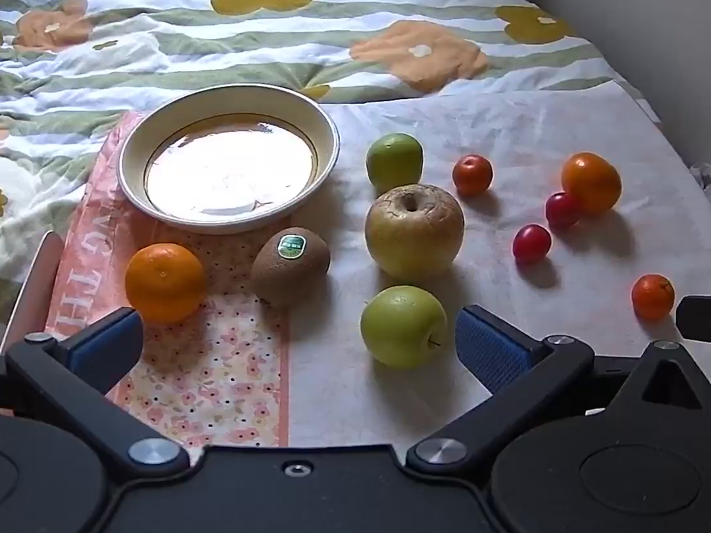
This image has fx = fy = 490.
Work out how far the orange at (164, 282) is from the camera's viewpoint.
Roughly 31.7 centimetres from the viewpoint.
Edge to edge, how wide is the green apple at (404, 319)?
It measures about 5.3 centimetres.
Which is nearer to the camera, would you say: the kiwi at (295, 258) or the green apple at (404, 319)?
The green apple is the nearer one.
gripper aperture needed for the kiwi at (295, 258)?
Best guess: 4.2 centimetres.
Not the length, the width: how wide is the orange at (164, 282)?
It measures about 5.7 centimetres.
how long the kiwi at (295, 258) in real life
6.1 centimetres, roughly.
